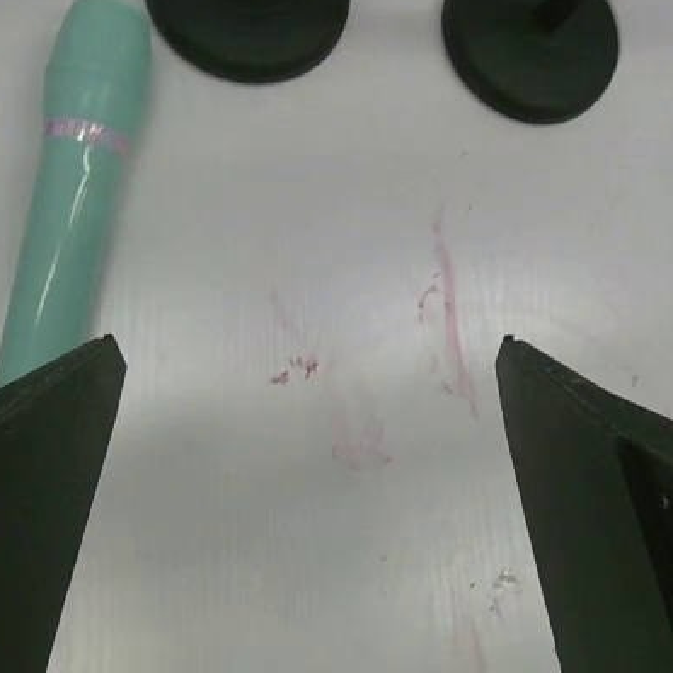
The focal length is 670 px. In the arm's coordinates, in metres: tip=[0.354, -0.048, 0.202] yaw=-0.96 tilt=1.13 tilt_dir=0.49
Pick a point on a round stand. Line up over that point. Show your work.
Round stand: pixel (247, 33)
Where the gripper would land: (235, 401)
Error right in the picture: about -0.002 m
Error up in the picture: about 0.184 m
Picture right, in the arm's axes = (cos(yaw), sin(yaw)) = (cos(-0.96), sin(-0.96)) = (0.574, -0.819)
Picture up, in the arm's axes = (-sin(yaw), cos(yaw)) = (0.819, 0.574)
Move = error right * picture right + error up * picture up = -0.002 * (0.574, -0.819) + 0.184 * (0.819, 0.574) = (0.150, 0.107) m
Target = tip + move = (0.354, -0.048) + (0.150, 0.107) = (0.504, 0.059) m
Distance to move = sqrt(0.150^2 + 0.107^2) = 0.184 m
Lined up before moving (within 0.02 m)? 0.184 >= 0.02, so no
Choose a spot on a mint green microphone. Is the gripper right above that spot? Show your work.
Mint green microphone: pixel (99, 67)
Where the gripper would land: (235, 401)
Error right in the picture: about -0.068 m
Error up in the picture: about 0.142 m
Picture right, in the arm's axes = (cos(yaw), sin(yaw)) = (cos(-0.96), sin(-0.96)) = (0.574, -0.819)
Picture up, in the arm's axes = (-sin(yaw), cos(yaw)) = (0.819, 0.574)
Move = error right * picture right + error up * picture up = -0.068 * (0.574, -0.819) + 0.142 * (0.819, 0.574) = (0.077, 0.137) m
Target = tip + move = (0.354, -0.048) + (0.077, 0.137) = (0.431, 0.089) m
Distance to move = sqrt(0.077^2 + 0.137^2) = 0.157 m
Lined up (within 0.02 m)? 0.157 >= 0.02, so no
